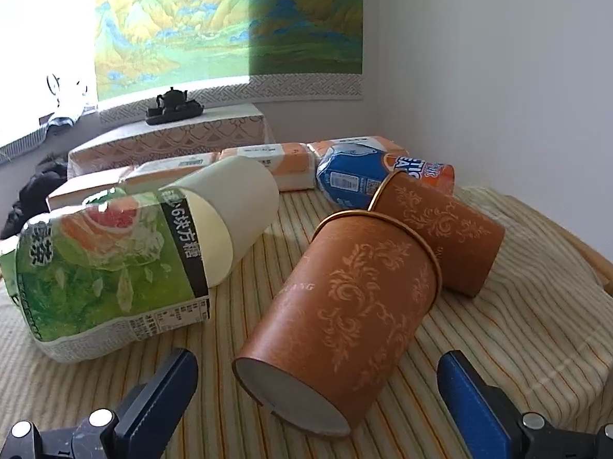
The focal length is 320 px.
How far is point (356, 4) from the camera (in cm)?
131.7
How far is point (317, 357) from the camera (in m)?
0.099
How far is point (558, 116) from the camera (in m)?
0.613
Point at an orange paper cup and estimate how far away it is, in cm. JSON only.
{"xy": [318, 358], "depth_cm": 9.9}
